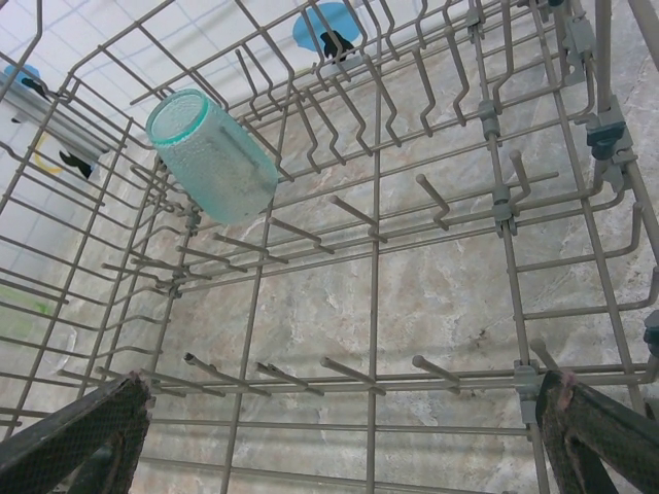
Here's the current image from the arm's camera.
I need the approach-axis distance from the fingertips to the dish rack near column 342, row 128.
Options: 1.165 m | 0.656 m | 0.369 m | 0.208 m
0.369 m
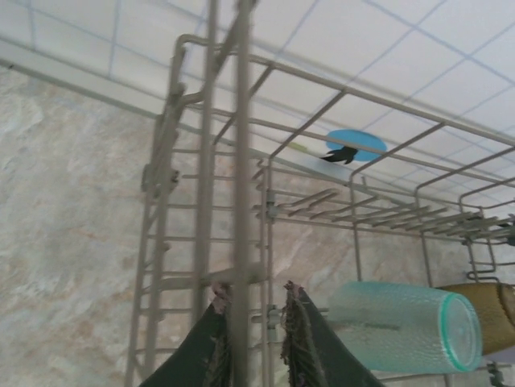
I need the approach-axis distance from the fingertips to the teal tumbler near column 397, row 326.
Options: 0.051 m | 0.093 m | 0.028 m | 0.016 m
0.093 m
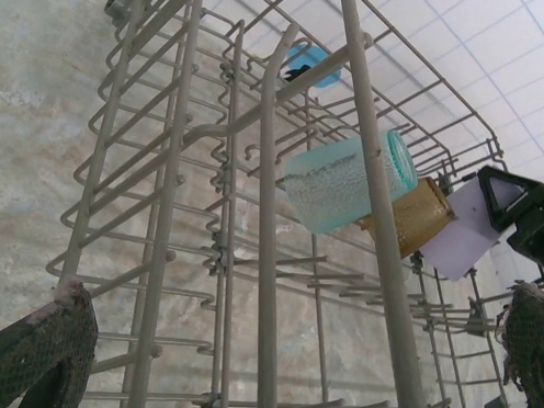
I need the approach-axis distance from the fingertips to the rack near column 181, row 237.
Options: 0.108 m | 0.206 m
0.206 m
